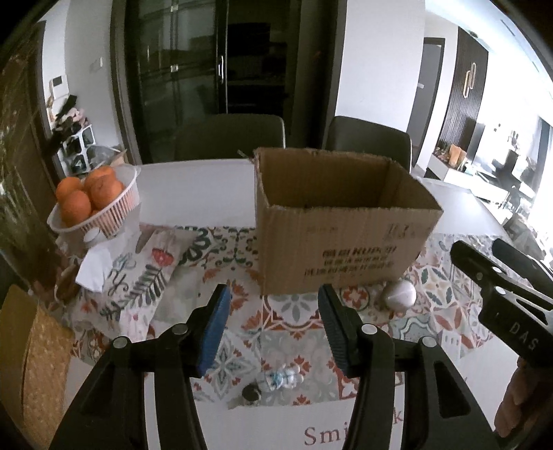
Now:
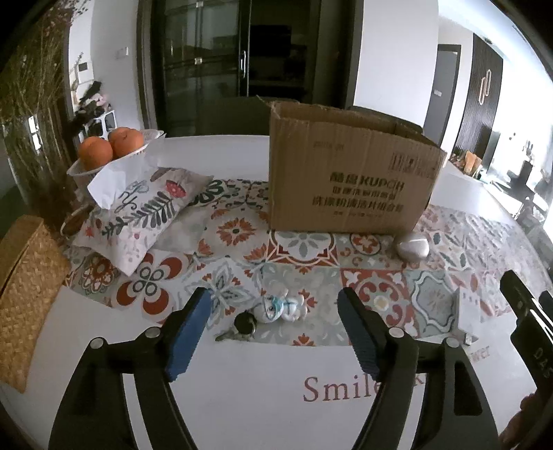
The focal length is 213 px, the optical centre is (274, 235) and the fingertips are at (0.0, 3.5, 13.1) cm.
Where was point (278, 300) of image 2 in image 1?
[278, 375]
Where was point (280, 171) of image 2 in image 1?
[271, 250]
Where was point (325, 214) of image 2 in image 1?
[317, 279]
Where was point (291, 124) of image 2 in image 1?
[282, 213]
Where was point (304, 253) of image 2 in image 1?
[297, 317]
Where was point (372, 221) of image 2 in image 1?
[362, 277]
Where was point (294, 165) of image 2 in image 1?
[285, 248]
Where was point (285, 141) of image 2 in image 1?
[276, 226]
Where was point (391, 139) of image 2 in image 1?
[388, 214]
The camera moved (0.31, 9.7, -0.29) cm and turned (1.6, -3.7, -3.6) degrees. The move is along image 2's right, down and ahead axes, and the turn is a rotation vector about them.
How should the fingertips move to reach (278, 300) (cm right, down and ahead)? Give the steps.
In image 1: (278, 375)
Lens distortion: too large to triangulate
Estimated depth ≈ 19.2 cm
Right of the camera = (x - centre x) × depth / focal length = (278 - 274) × 19.2 / 213 = 0.4 cm
Down from the camera = (y - centre y) × depth / focal length = (300 - 235) × 19.2 / 213 = 5.9 cm
From the fingertips = (right, down, depth) - fingertips = (0.4, 5.9, 19.2) - (0.0, 3.5, 13.1) = (0.4, 2.4, 6.1) cm
Between the fingers? no
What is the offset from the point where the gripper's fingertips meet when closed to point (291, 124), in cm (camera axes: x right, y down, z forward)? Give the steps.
In image 1: (282, 213)
Lens distortion: too large to triangulate
Estimated depth ≈ 18.9 cm
Right of the camera ≈ 1.7 cm
Down from the camera ≈ -10.9 cm
From the fingertips = (right, down, depth) - fingertips = (1.7, -10.9, 18.9) - (0.0, 3.5, 13.1) = (1.7, -14.4, 5.8) cm
Between the fingers? no
